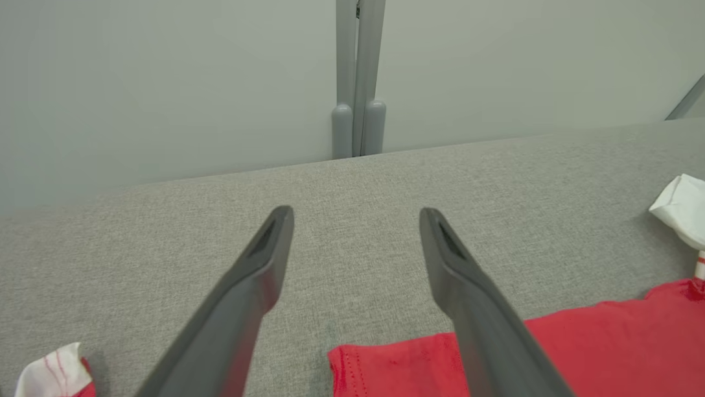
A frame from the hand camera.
point (48, 208) distance from lens: 263 mm
point (229, 357) distance from lens: 63 mm
point (269, 240) distance from lens: 89 mm
point (471, 329) distance from lens: 68 mm
point (117, 48) distance from lens: 420 mm
